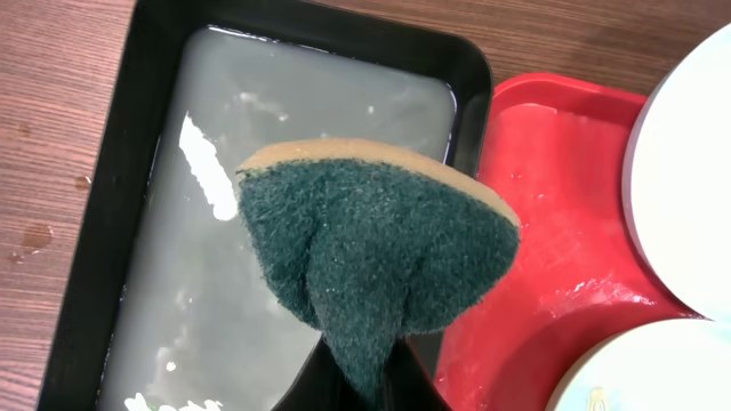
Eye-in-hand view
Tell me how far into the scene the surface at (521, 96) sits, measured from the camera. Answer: 0.228 m
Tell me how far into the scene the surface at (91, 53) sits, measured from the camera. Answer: 0.226 m
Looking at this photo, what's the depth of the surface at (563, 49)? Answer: 0.240 m
